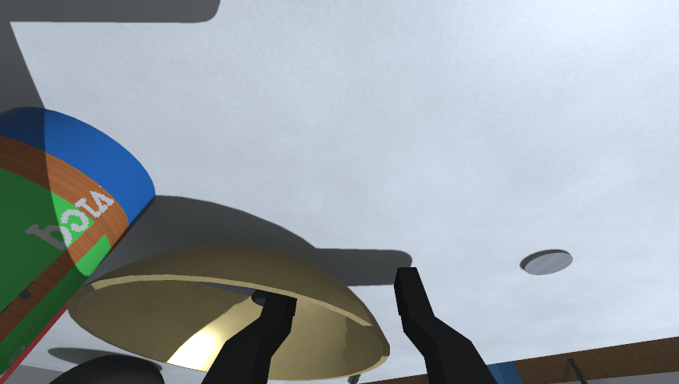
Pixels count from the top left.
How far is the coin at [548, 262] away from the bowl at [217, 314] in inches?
Approx. 7.1 inches
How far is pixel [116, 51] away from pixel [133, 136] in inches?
Approx. 1.0 inches
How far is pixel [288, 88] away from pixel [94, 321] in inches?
Approx. 5.0 inches
